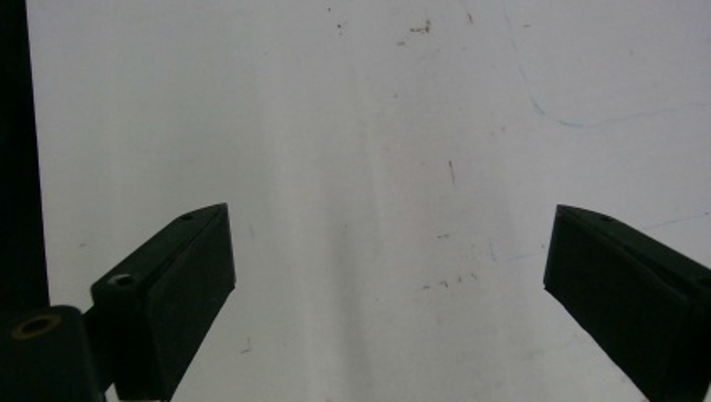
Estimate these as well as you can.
closer to camera (the surface at (448, 175) vs the surface at (626, 320))	The surface at (626, 320)
3D distance between the surface at (626, 320) and the surface at (477, 237)	147 millimetres
estimated depth of the surface at (272, 42)	228 millimetres
range the surface at (136, 99) to the surface at (433, 190)	186 millimetres
the surface at (59, 36) distance from viewpoint	219 millimetres
measured distance the surface at (448, 175) to the surface at (59, 36)	250 millimetres
lens-to-surface at (136, 99) distance	216 millimetres
